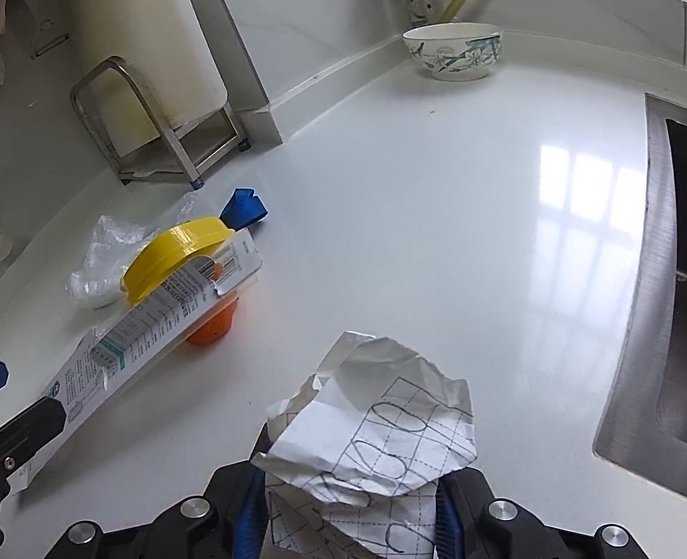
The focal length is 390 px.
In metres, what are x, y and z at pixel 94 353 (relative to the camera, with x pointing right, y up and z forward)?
(-0.127, -0.032, 0.164)

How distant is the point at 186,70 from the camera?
0.257 metres

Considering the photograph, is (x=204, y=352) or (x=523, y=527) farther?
(x=204, y=352)

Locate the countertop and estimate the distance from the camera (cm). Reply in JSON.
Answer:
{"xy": [440, 202], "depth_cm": 23.6}

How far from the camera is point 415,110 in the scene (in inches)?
13.76

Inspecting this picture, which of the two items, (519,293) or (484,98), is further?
(484,98)

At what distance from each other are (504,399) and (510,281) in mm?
65

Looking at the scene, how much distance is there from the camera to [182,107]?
290 millimetres

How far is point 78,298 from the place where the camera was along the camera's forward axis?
0.835 feet

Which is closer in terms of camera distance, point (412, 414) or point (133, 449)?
point (412, 414)

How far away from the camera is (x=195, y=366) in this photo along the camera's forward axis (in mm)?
198

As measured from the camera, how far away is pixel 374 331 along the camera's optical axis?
0.181m

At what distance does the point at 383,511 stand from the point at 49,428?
14.9 cm

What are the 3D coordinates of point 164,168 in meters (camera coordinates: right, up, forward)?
(-0.195, 0.129, 0.383)

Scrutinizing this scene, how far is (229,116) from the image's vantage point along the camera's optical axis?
367 mm

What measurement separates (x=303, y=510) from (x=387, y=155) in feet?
0.886

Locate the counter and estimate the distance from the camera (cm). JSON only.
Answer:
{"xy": [472, 233], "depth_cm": 21.0}

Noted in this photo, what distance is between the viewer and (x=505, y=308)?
6.68 inches

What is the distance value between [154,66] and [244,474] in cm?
32.5
